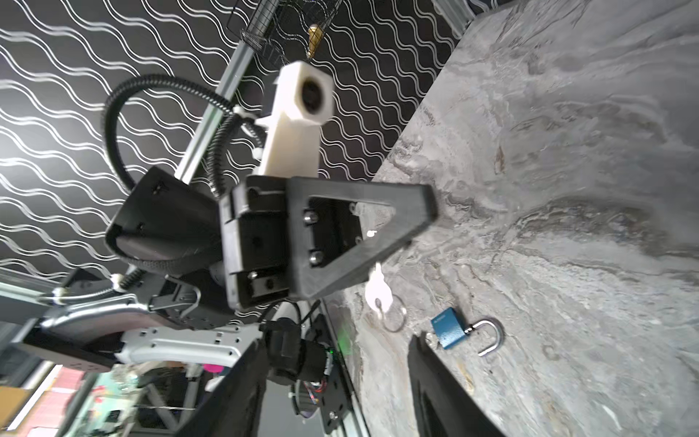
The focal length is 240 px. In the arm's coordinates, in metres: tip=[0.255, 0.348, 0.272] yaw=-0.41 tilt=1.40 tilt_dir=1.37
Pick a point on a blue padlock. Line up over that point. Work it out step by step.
Blue padlock: pixel (450, 331)
Where the gripper would land: (573, 429)
Error right in the image ≈ -0.071 m
Error up in the image ≈ 0.097 m
Image right, in the arm's axes = (cos(yaw), sin(yaw)) = (cos(-0.41), sin(-0.41)) = (0.917, -0.399)
Image up, in the arm's axes = (-sin(yaw), cos(yaw)) = (0.399, 0.917)
Move = error right * image right + error up * image up = -0.071 * (0.917, -0.399) + 0.097 * (0.399, 0.917) = (-0.026, 0.117) m
New position = tip + move = (0.255, 0.348) + (-0.026, 0.117) = (0.229, 0.465) m
Length of the move = sqrt((-0.026)^2 + 0.117^2) = 0.120 m
Lined up before the move (within 0.02 m)? 0.120 >= 0.02, so no
